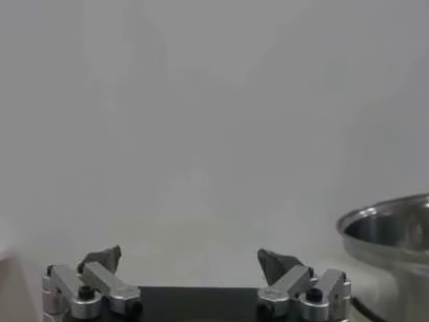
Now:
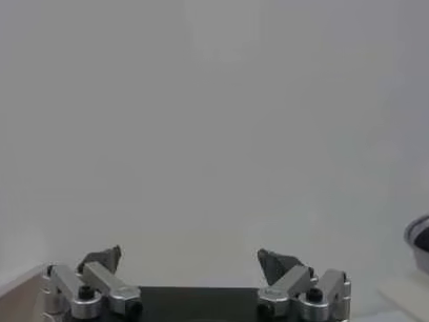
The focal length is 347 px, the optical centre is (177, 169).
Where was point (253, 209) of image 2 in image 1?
[215, 202]
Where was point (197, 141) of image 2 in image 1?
[165, 135]
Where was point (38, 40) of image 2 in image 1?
[13, 28]
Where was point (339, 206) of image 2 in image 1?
[293, 202]
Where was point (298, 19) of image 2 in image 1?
[264, 26]
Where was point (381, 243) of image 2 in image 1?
[329, 237]
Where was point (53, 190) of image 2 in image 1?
[22, 177]
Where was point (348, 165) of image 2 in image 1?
[303, 164]
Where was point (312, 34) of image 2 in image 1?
[276, 40]
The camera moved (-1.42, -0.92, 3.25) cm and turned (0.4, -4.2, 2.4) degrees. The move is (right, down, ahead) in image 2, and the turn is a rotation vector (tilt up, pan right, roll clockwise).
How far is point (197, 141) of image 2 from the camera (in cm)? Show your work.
Same point in image 1: (165, 135)
Lens distortion: small
Without the rotation = (165, 135) rotated by (-0.4, 4.2, -2.4) degrees = (189, 137)
Disparity in x = 189 - 197 = -8 px, too small to triangulate
Estimated depth ≈ 66.5 cm
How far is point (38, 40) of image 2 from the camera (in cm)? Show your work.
Same point in image 1: (13, 28)
Lens distortion: small
Without the rotation = (13, 28) rotated by (-0.4, 4.2, -2.4) degrees = (38, 41)
Disparity in y = 41 - 40 = 1 px, too small to triangulate
Estimated depth ≈ 70.7 cm
